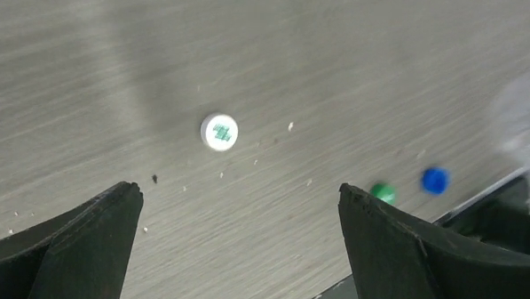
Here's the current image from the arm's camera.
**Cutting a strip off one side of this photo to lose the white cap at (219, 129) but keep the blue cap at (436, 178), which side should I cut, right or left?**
left

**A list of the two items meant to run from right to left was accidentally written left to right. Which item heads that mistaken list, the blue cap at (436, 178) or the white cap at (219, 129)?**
the white cap

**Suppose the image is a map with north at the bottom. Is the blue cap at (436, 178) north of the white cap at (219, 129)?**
yes

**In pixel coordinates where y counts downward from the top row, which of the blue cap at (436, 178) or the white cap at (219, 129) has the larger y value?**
the blue cap

